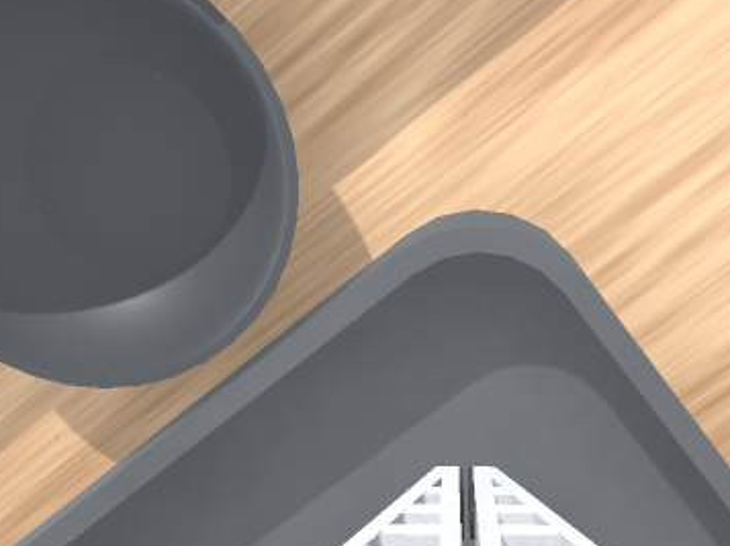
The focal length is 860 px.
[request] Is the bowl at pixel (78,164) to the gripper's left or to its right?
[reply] Left
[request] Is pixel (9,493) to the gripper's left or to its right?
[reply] Left
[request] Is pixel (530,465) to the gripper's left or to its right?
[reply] Right
